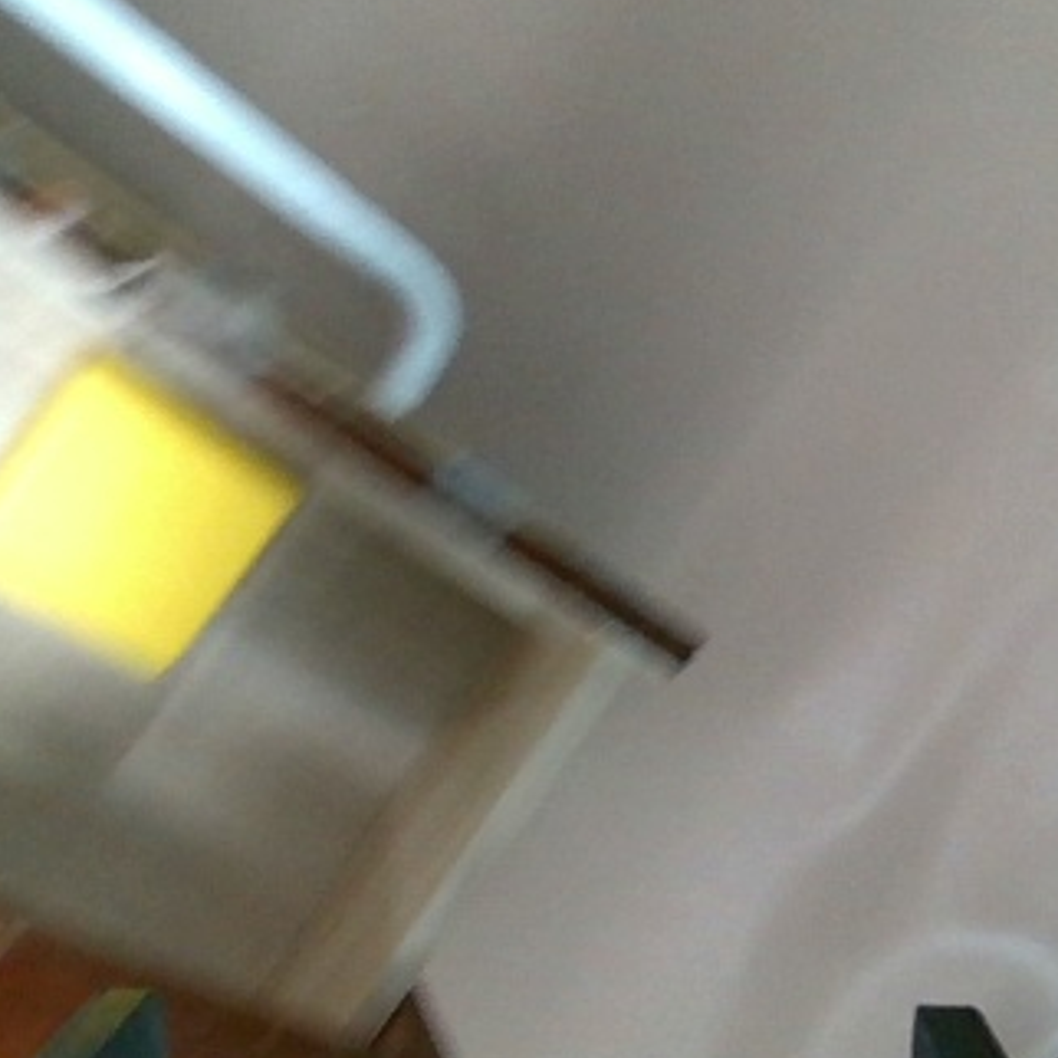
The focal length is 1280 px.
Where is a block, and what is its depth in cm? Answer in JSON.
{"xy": [116, 517], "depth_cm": 26.8}
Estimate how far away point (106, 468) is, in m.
0.26
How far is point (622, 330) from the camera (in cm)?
46.5
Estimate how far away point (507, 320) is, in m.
0.45
